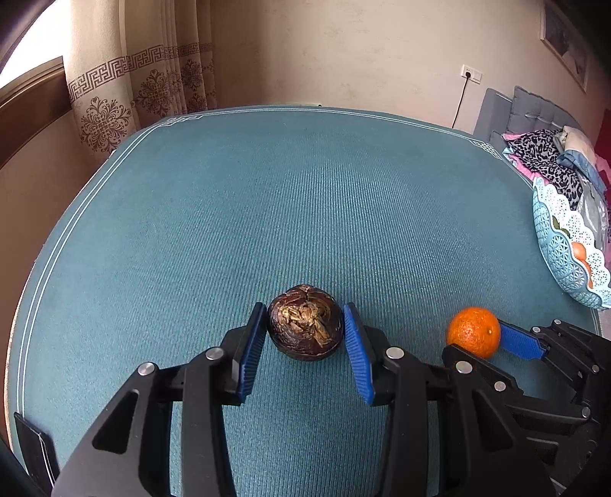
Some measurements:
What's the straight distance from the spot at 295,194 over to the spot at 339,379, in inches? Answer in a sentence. In the real scene, the spot at 295,194 and the spot at 339,379 are separated by 6.1in, point to point.
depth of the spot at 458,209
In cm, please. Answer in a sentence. In camera coordinates, the spot at 458,209 has a depth of 21.5cm.
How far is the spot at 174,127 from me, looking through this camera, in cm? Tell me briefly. Measured from the camera, the spot at 174,127 is 31.9cm away.
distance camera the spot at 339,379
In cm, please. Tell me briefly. The spot at 339,379 is at a depth of 11.7cm.
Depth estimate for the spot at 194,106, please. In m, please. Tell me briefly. From the lens, the spot at 194,106 is about 0.756m away.
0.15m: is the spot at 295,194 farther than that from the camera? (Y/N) Y
